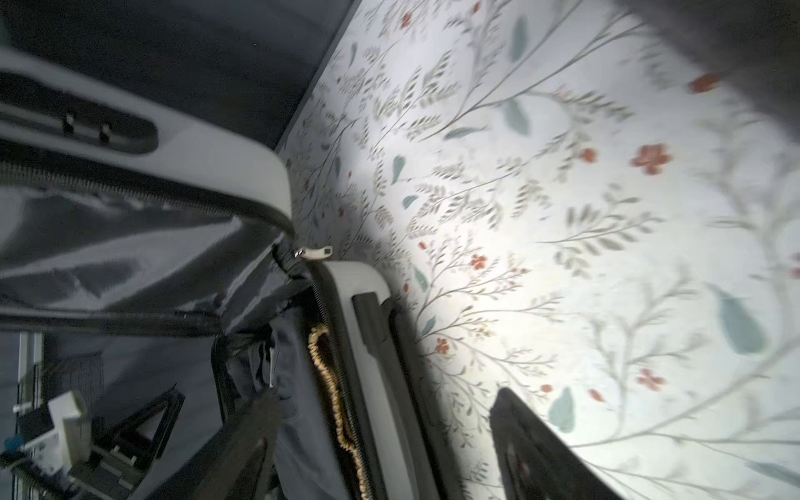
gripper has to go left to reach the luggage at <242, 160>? Yes.
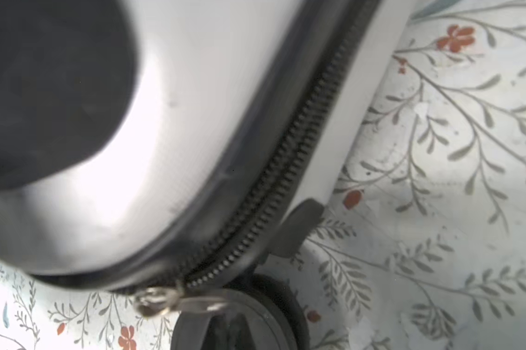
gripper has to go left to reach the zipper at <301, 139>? No.
